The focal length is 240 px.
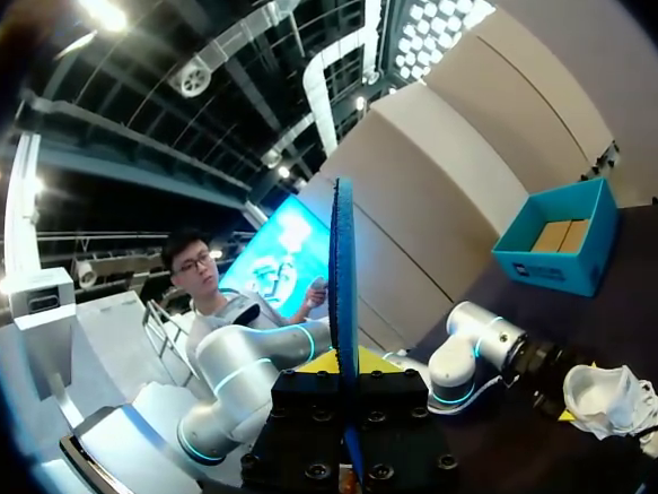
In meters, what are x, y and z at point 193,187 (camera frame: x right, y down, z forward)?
(-4.080, -1.818, 6.156)

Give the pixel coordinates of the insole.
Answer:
[343,266]

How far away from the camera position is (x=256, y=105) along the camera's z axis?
5601 mm

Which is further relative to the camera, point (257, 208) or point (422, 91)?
point (257, 208)

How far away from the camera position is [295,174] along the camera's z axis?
28.076ft

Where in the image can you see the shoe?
(612,395)

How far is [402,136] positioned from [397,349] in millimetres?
1869

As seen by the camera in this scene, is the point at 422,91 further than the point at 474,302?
Yes

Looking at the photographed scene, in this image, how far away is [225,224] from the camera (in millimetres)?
7596

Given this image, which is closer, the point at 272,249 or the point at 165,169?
the point at 272,249

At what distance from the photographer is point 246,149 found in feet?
23.318

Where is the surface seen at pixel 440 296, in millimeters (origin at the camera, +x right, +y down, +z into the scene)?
(987, 437, 1914)

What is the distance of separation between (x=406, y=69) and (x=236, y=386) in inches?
279.69

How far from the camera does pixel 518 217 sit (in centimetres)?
63.5

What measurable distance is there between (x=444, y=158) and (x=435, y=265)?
2.891ft

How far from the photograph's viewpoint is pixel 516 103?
126.9cm

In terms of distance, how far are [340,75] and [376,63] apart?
1.212m

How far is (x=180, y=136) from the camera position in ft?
16.068

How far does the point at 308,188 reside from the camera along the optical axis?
2051 mm
